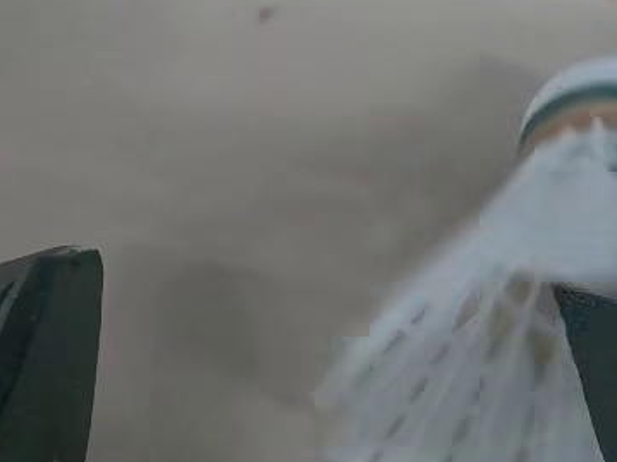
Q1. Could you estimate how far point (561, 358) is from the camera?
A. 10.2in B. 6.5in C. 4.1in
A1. C

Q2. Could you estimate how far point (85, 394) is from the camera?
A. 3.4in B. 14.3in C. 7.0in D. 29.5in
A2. A

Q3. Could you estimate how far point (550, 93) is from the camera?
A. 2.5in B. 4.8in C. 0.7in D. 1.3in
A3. B

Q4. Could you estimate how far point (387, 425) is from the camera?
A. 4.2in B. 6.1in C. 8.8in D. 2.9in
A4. A

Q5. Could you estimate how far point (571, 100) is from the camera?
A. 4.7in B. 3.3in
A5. A

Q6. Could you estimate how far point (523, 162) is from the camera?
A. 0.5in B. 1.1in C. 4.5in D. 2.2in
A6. C

